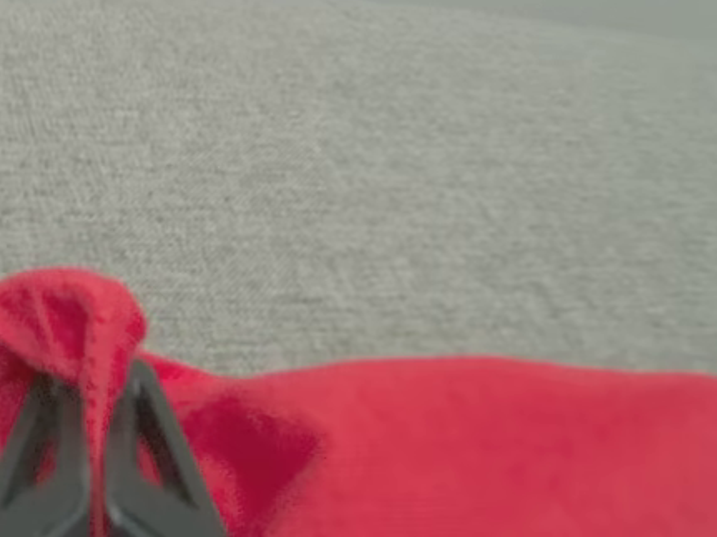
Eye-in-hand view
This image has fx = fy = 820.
> Please identify which of the surface at 714,30 and the surface at 175,93 is nearest the camera.
the surface at 175,93
> Estimate the extra distance from the camera to the surface at 57,9 compared with the surface at 242,187. Use millimetres.
28 millimetres
> the depth at the surface at 305,158, in millimetres?
176 millimetres
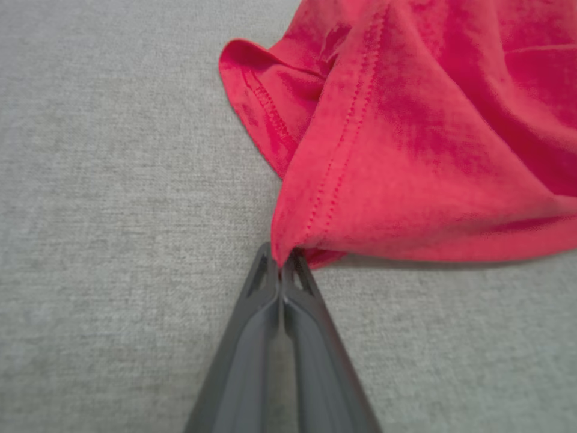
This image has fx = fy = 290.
> the depth at the surface at 416,146, in millimetres?
104 millimetres
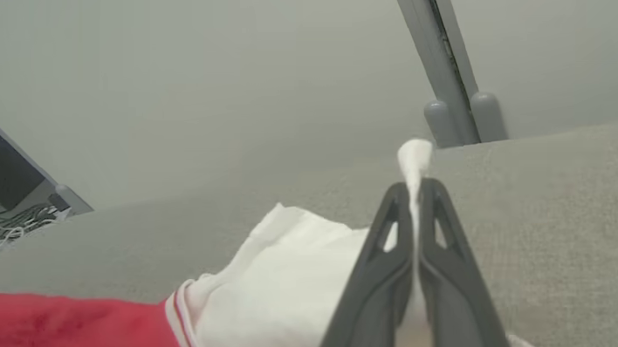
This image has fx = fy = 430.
> the depth at the surface at 156,289, in millimetres?
335 millimetres
